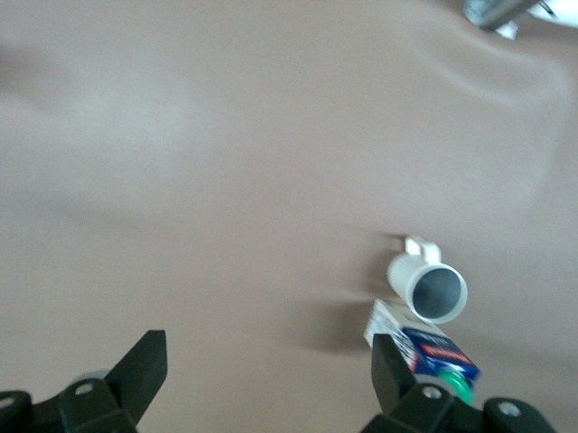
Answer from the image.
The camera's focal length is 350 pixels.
For alignment with the cup located at (430,286), the direction of travel is right.
Depth-wise, along the approach, the cup located at (430,286) lies in front of the fingers by 15 inches.
